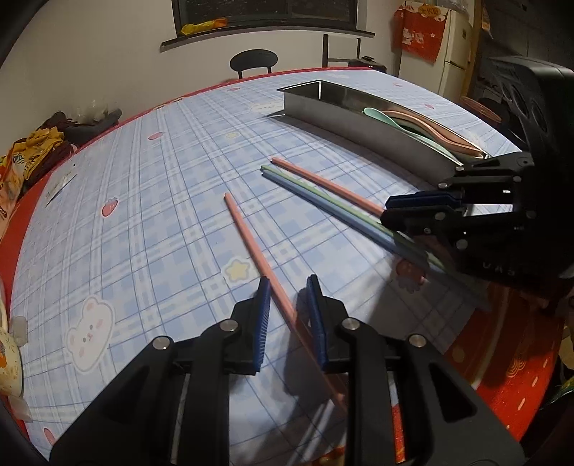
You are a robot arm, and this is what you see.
[INFO] the pink chopstick at pixel (248, 233) vs the black chair at pixel (254, 62) farther: black chair
[INFO] the spot at (123, 205) depth from viewpoint (centimetres): 18.8
[INFO] sensor-to-spot at (216, 111) distance (centimetres): 32.4
